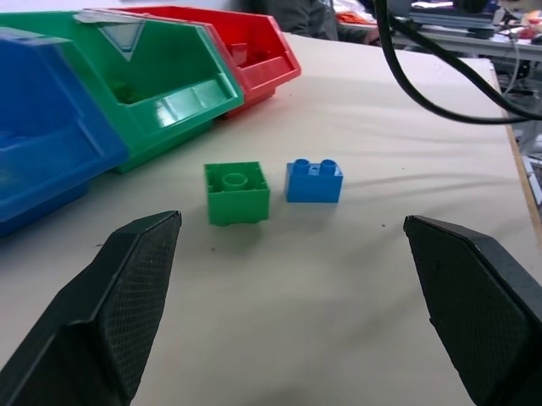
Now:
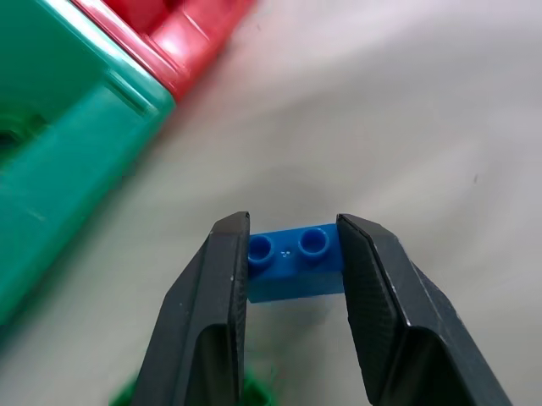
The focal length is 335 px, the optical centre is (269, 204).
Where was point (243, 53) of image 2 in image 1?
[280, 103]
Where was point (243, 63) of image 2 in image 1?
[279, 106]
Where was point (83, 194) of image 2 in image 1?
[195, 118]
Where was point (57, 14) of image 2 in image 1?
[203, 41]
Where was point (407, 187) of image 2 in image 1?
[367, 166]
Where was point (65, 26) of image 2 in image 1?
[205, 47]
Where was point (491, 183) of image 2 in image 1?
[412, 173]
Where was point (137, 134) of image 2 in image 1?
[225, 105]
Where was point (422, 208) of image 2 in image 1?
[373, 174]
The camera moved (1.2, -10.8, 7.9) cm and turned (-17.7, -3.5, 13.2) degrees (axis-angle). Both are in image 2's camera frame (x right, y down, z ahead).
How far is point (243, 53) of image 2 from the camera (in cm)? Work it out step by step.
Match in image 1: (280, 103)
Lens distortion: small
Without the rotation = (280, 103) rotated by (17.7, 3.5, -13.2) degrees = (263, -28)
Parallax in y = -28 - 53 = -81 px
Pixels from centre = -28 - 204 = -232 px
Depth = (focal length · move down - pixels from centre · move ahead) / parallax = (335 · (-10.8) - (-232) · 7.9) / (-81) = (-3618 - (-1832.8)) / (-81) = -1785.2 / (-81) = 22.0 cm
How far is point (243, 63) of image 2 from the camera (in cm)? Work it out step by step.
Match in image 1: (279, 106)
Lens distortion: small
Without the rotation = (279, 106) rotated by (17.7, 3.5, -13.2) degrees = (263, -24)
Parallax in y = -24 - 63 = -87 px
Pixels from centre = -24 - 204 = -228 px
Depth = (focal length · move down - pixels from centre · move ahead) / parallax = (335 · (-10.8) - (-228) · 7.9) / (-87) = (-3618 - (-1801.2)) / (-87) = -1816.8 / (-87) = 20.9 cm
